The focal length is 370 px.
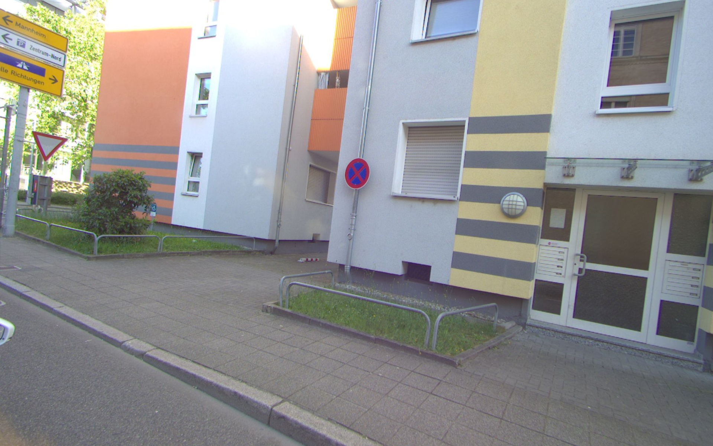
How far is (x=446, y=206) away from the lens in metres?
6.40

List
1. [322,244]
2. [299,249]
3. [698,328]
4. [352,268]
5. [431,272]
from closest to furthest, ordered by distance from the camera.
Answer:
[698,328]
[431,272]
[352,268]
[299,249]
[322,244]

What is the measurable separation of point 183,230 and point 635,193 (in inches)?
533

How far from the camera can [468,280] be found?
615 centimetres

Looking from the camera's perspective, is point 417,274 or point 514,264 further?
point 417,274

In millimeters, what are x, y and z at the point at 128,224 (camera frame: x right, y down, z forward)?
(-5810, -199, 9260)

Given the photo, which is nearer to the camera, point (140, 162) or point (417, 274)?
point (417, 274)

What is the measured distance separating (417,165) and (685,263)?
4251mm

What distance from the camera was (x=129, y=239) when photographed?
8966mm

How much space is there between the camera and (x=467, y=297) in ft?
20.7

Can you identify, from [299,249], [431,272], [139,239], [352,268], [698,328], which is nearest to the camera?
[698,328]

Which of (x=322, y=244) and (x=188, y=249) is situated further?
(x=322, y=244)

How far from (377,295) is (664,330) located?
423 cm

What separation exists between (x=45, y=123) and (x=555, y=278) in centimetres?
3417

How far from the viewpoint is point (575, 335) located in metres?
5.42

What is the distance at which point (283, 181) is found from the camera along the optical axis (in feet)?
39.3

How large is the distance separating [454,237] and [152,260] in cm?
696

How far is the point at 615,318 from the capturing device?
5461 millimetres

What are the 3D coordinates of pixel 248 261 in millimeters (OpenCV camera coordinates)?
(-3062, 760, 10208)

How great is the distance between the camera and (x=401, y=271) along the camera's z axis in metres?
6.77

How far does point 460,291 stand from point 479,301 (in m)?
0.35

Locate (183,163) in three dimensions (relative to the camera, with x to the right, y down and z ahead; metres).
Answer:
(-6.47, -2.49, 13.60)

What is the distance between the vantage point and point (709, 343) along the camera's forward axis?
4736 mm
